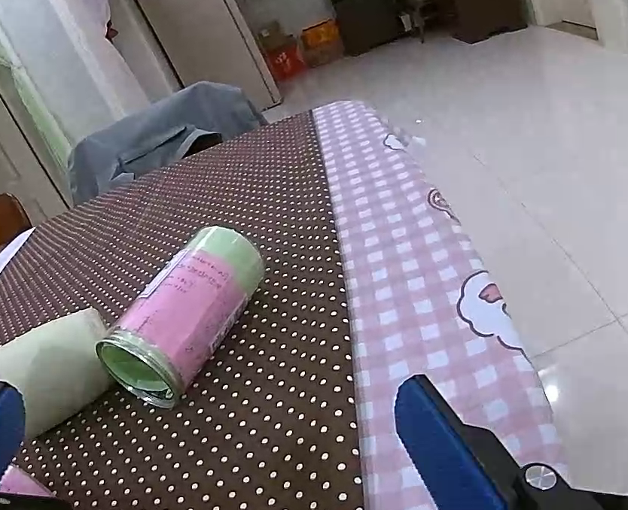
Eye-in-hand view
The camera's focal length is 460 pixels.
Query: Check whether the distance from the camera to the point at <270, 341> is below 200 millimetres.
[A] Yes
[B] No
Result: [B] No
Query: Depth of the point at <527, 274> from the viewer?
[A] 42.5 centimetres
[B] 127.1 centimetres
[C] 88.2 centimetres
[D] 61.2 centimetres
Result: [B] 127.1 centimetres
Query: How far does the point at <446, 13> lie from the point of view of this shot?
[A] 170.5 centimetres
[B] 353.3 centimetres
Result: [B] 353.3 centimetres
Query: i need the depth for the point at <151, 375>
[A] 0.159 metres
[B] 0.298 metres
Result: [B] 0.298 metres
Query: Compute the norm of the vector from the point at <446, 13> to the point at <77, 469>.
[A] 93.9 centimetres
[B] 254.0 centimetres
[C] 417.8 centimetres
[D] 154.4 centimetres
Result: [C] 417.8 centimetres
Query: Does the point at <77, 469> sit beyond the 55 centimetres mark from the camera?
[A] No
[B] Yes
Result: [A] No
